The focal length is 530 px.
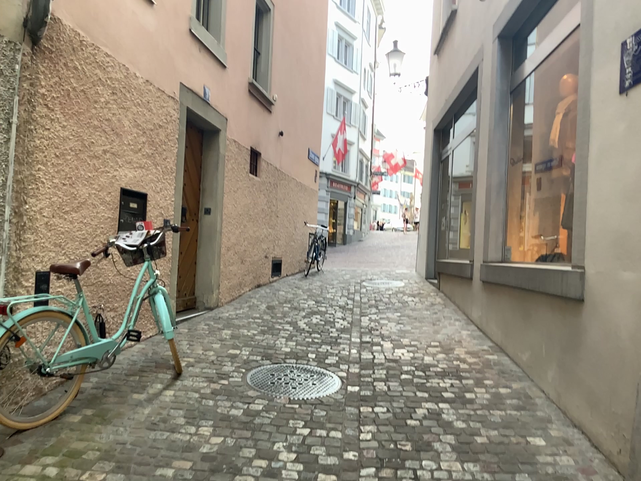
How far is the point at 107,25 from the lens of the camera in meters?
3.83

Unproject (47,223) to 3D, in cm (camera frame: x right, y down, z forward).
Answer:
(-166, -11, 331)

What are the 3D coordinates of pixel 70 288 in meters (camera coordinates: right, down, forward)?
(-1.53, 0.29, 3.32)

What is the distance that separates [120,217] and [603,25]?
349 centimetres

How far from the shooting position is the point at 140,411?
3143 mm

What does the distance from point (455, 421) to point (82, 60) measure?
3335 millimetres

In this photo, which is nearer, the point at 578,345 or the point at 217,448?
the point at 217,448

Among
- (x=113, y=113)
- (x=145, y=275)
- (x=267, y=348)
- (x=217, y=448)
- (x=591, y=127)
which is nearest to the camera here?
(x=217, y=448)

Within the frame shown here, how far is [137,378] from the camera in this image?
12.0 ft

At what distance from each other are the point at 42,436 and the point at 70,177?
162 centimetres

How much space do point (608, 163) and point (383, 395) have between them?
6.58 feet

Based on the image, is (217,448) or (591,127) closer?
(217,448)

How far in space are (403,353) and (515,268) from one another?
46.9 inches

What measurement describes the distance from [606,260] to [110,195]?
3.33 m

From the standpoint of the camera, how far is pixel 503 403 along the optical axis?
11.4 feet

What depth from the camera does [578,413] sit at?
3154 millimetres

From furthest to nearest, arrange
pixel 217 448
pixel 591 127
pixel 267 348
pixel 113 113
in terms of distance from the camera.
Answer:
1. pixel 267 348
2. pixel 113 113
3. pixel 591 127
4. pixel 217 448

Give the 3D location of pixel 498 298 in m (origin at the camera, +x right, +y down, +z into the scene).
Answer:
(1.70, 0.53, 4.95)

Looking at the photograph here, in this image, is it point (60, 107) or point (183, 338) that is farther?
point (183, 338)

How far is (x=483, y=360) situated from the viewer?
14.5ft

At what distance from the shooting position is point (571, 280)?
10.9 ft

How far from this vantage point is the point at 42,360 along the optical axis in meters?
3.00

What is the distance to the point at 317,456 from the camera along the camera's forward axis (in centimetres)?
273
